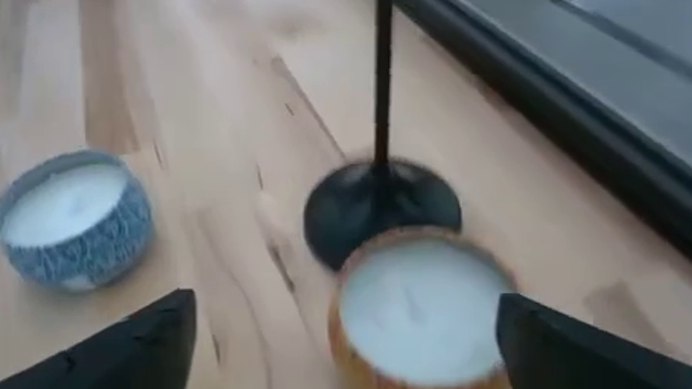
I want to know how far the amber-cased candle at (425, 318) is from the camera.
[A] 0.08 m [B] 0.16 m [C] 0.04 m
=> [B] 0.16 m
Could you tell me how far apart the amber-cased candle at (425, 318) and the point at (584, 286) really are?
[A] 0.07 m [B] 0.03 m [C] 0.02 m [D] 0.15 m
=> [A] 0.07 m
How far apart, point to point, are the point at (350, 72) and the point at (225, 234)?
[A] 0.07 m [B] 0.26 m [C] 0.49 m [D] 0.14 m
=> [D] 0.14 m
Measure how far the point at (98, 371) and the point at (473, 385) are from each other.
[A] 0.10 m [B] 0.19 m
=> [A] 0.10 m
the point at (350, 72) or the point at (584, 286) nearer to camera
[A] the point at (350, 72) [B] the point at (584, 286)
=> [B] the point at (584, 286)
